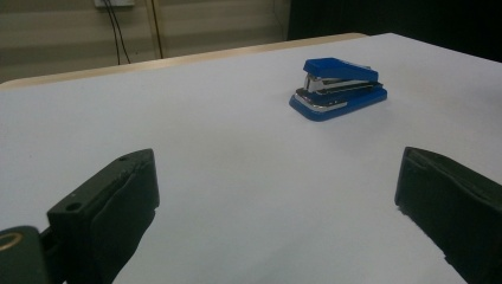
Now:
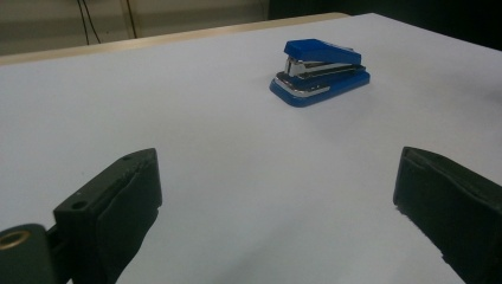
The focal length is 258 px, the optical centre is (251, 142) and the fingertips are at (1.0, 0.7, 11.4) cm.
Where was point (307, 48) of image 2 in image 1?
[325, 66]
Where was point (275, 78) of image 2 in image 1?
[294, 94]
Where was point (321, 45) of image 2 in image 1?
[339, 63]
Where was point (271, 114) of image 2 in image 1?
[290, 127]
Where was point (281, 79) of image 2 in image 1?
[300, 95]
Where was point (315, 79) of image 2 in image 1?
[333, 95]
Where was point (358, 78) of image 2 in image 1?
[375, 95]
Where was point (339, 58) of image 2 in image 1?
[356, 75]
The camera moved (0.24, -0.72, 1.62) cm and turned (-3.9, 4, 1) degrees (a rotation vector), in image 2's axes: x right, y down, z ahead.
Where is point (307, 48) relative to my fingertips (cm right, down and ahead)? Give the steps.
Same point in image 1: (325, 66)
Lens distortion: small
Without the rotation = (325, 66) rotated by (3.9, -4, -1) degrees = (306, 47)
Parallax in x = 306 - 307 = -1 px, too small to triangulate
Depth ≈ 26.0 cm
Right of the camera = (x - centre x) · depth / focal length = (307 - 251) · 26.0 / 258 = 5.6 cm
Down from the camera = (y - centre y) · depth / focal length = (48 - 142) · 26.0 / 258 = -9.5 cm
From the fingertips = (right, down, depth) - fingertips = (5.6, -9.5, 26.0) - (1.0, 0.7, 11.4) = (4.6, -10.2, 14.6) cm
Would closing now pinch that exact spot? no
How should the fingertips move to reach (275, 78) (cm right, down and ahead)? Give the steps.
Same point in image 1: (294, 94)
Lens distortion: small
Without the rotation = (294, 94) rotated by (3.9, -4, -1) degrees = (275, 75)
Parallax in y = 75 - 78 = -3 px, too small to triangulate
Depth ≈ 30.0 cm
Right of the camera = (x - centre x) · depth / focal length = (275 - 251) · 30.0 / 258 = 2.8 cm
Down from the camera = (y - centre y) · depth / focal length = (78 - 142) · 30.0 / 258 = -7.4 cm
From the fingertips = (right, down, depth) - fingertips = (2.8, -7.4, 30.0) - (1.0, 0.7, 11.4) = (1.8, -8.1, 18.6) cm
Would closing now pinch that exact spot? no
